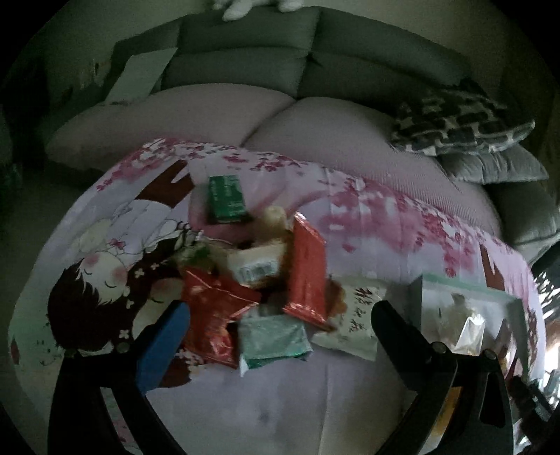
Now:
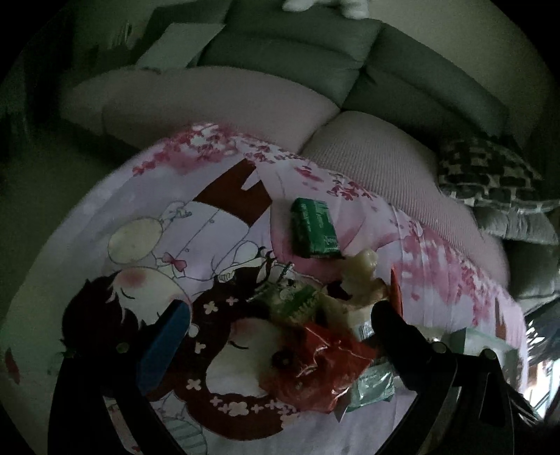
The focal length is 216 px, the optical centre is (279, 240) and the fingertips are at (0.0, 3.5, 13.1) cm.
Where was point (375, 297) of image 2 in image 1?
[269, 243]
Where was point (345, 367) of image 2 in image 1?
[216, 305]
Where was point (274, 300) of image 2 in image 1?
[179, 258]
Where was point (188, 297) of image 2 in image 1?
[126, 267]
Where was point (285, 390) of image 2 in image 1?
[188, 339]
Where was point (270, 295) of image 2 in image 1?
[177, 255]
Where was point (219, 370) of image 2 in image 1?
[141, 320]
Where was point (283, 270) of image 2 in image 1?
[195, 236]
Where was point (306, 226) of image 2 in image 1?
[213, 197]
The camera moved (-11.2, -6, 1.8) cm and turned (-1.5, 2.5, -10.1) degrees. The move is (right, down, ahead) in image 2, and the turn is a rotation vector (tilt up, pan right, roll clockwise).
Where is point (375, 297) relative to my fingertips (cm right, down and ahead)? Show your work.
In image 1: (269, 243)
Lens distortion: too large to triangulate
Depth: about 18.7 cm
Right of the camera: about 9.2 cm
Down from the camera: about 5.4 cm
From the fingertips = (right, down, depth) - fingertips = (9.2, 5.4, 18.7) - (0.0, 3.5, 13.1) = (9.2, 1.9, 5.6) cm
Between the fingers? no
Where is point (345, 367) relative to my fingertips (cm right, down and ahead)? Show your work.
In image 1: (216, 305)
Lens distortion: too large to triangulate
Depth: about 13.8 cm
Right of the camera: about 5.0 cm
Down from the camera: about 9.6 cm
From the fingertips = (right, down, depth) - fingertips = (5.0, 9.6, 13.8) - (0.0, 3.5, 13.1) = (5.0, 6.1, 0.7) cm
Between the fingers? no
